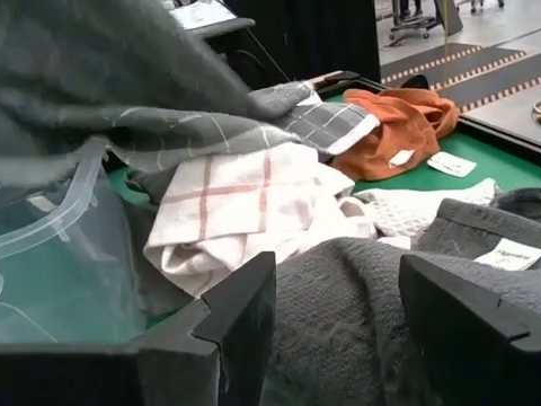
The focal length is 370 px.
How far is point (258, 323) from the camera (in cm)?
8.1
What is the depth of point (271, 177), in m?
0.32
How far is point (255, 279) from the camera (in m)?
0.08
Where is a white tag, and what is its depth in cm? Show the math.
Location: (444, 162)
Edge pixels: (432, 158), (470, 171)
Apparent span = √((470 - 432)² + (171 - 158)²) = 40 px
Physical span ≈ 4.9 cm
Depth = focal length × physical span / apparent span = 370 × 4.9 / 40 = 45.3 cm
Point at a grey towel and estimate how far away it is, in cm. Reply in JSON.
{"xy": [163, 113], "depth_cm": 31.4}
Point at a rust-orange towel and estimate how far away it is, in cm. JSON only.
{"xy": [417, 116], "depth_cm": 46.6}
